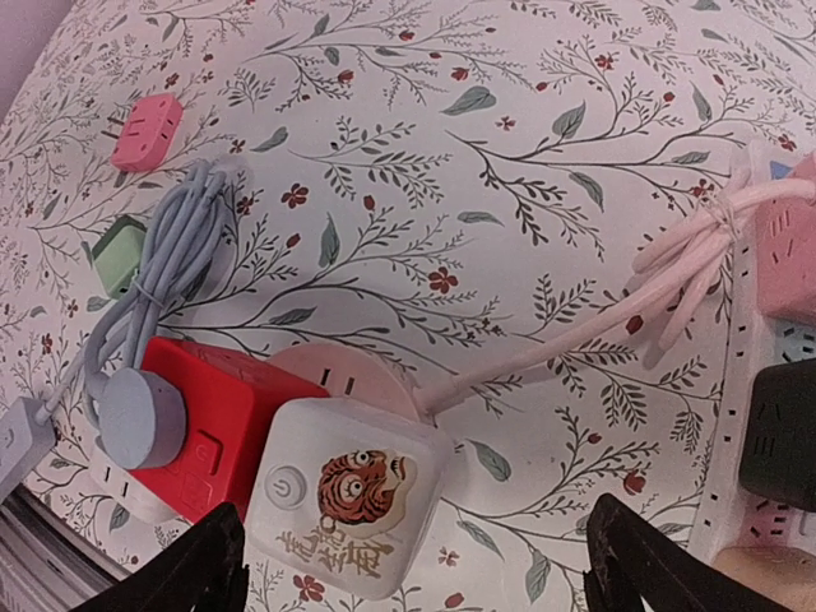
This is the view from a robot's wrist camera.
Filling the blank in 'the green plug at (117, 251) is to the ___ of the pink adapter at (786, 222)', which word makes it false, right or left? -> Right.
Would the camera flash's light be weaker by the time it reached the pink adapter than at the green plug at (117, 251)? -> No.
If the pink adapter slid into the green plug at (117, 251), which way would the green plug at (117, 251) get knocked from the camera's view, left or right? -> Left.
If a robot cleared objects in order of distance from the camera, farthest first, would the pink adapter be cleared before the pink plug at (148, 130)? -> No.
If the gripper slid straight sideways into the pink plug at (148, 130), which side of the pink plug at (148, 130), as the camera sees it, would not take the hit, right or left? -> Left.
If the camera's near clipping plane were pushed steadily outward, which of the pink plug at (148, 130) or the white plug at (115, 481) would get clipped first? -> The white plug.
